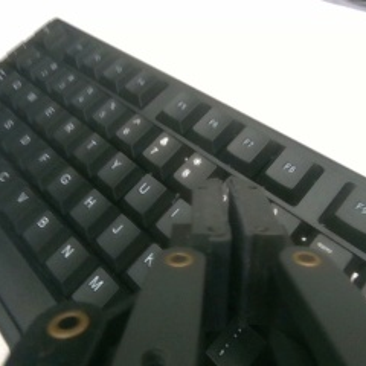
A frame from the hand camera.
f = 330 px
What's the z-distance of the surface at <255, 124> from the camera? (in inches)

5.4 inches.

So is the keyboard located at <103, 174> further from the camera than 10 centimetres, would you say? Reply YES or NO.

YES.

